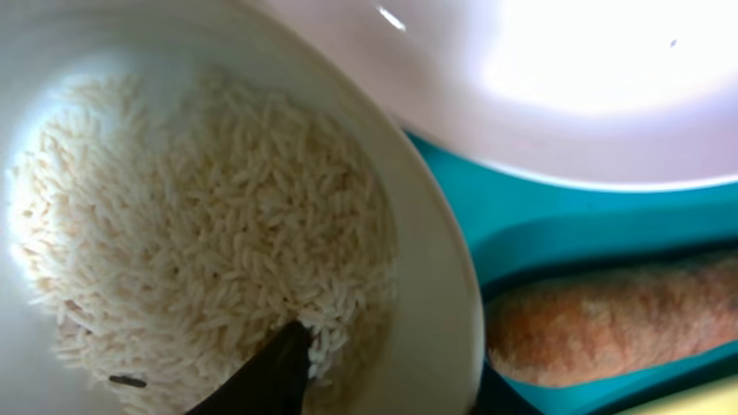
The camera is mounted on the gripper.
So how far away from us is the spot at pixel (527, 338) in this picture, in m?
~0.090 m
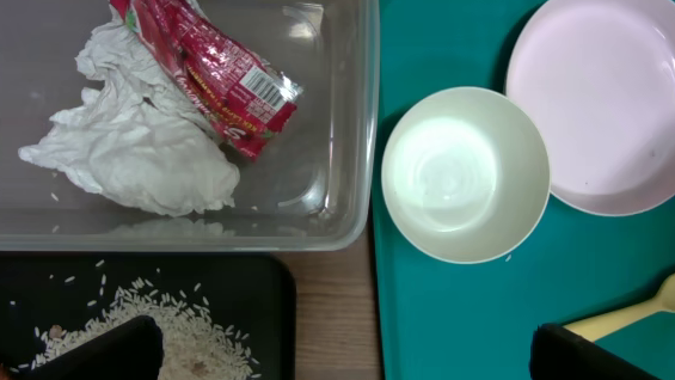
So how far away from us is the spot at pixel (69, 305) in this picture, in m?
~0.276 m
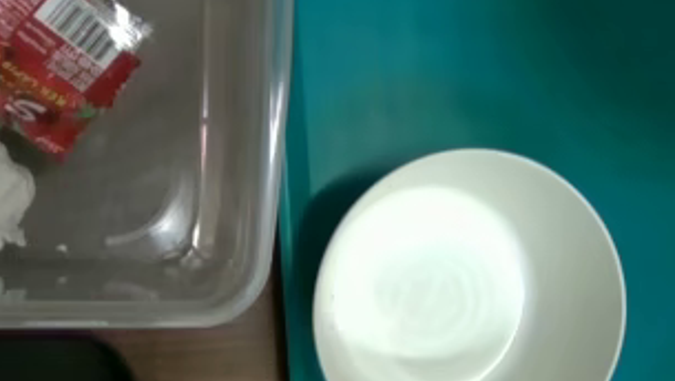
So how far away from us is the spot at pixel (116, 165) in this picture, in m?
~0.282 m
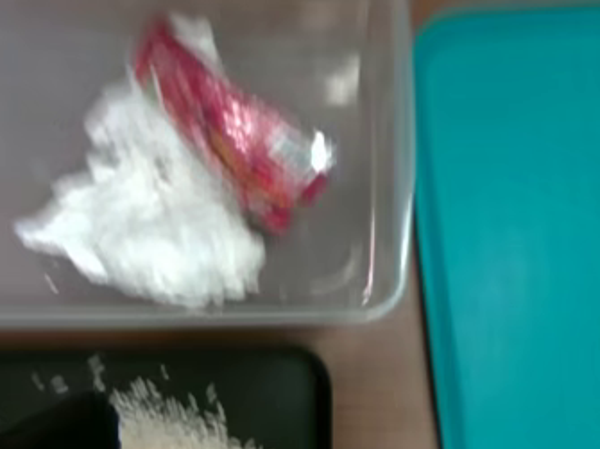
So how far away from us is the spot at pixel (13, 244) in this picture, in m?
~0.381 m
